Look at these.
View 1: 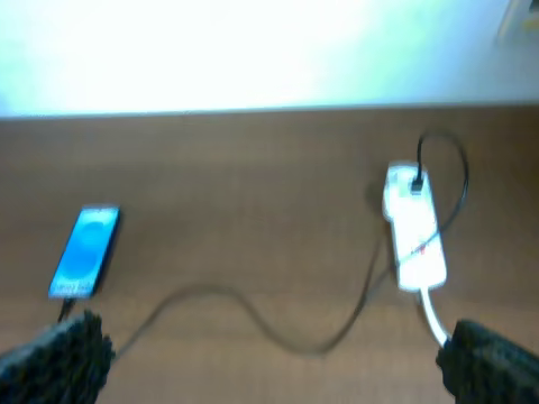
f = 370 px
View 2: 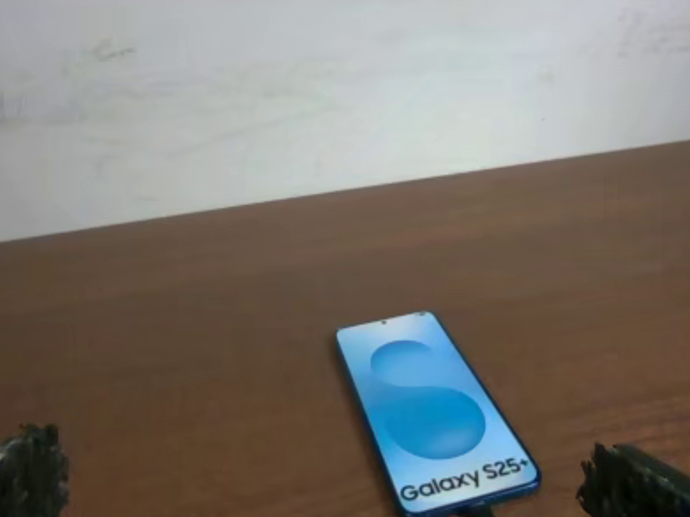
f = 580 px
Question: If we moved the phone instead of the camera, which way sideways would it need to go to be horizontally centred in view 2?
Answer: left

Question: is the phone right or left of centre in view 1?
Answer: left

